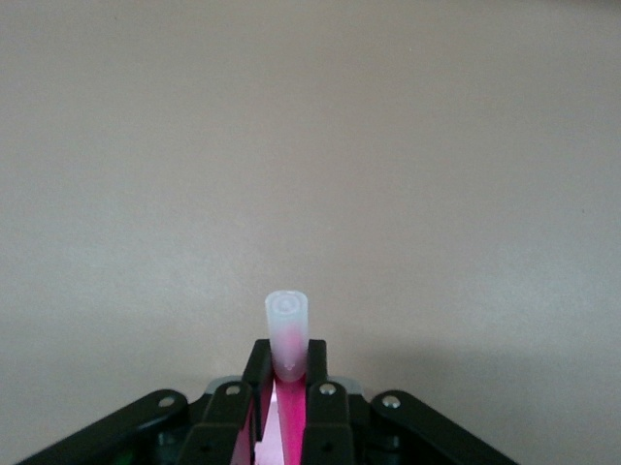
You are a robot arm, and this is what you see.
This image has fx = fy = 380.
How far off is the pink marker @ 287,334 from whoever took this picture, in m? 0.141 m.
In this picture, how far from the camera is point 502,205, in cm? 34.1 cm.
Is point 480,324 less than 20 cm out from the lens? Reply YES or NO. NO.
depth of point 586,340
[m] 0.317 m.
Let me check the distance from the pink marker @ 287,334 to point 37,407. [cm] 28.8 cm.
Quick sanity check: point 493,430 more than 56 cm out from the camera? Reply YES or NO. NO.
